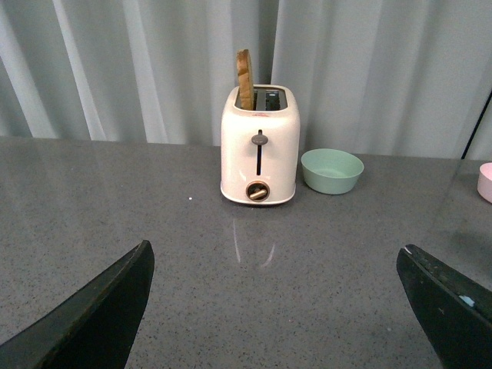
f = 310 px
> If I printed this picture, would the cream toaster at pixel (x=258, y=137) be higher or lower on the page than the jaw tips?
Higher.
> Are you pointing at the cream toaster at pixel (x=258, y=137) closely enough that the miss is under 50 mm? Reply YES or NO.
NO.
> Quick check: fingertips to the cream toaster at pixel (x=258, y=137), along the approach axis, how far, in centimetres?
35
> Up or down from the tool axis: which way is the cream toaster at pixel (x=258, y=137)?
down
